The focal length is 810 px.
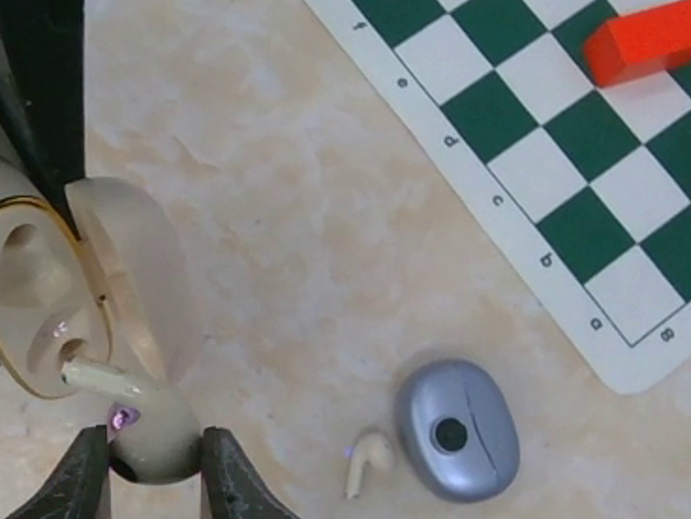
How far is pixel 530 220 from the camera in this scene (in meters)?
0.422

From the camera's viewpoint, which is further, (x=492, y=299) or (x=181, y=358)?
(x=492, y=299)

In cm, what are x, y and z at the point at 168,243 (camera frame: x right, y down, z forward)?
(-3.1, -0.3, 14.0)

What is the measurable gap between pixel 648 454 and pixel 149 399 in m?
0.324

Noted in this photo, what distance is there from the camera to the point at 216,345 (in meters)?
0.371

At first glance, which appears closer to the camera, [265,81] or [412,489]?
[412,489]

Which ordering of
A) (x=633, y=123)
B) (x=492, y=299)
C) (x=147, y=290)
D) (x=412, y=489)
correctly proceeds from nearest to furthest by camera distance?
(x=147, y=290) → (x=412, y=489) → (x=492, y=299) → (x=633, y=123)

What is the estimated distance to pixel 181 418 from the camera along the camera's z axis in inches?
5.59

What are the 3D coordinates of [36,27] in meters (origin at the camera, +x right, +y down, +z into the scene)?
(-0.050, -0.038, 0.129)

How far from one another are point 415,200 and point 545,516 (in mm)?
159

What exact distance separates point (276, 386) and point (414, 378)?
6.1cm

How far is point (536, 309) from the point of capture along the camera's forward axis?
41.2 centimetres

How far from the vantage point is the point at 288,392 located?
1.224ft

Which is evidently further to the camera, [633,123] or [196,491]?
[633,123]

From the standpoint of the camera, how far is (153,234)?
0.137 meters

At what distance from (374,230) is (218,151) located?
0.084 metres

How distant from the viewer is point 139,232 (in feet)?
0.445

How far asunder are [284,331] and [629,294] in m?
0.169

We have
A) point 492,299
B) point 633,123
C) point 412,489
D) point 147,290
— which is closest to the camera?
point 147,290

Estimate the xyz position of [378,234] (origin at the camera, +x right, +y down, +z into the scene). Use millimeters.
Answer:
(14, -12, 403)

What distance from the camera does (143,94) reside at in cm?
39.4

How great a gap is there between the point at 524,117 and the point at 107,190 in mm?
330

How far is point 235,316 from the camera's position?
14.81 inches
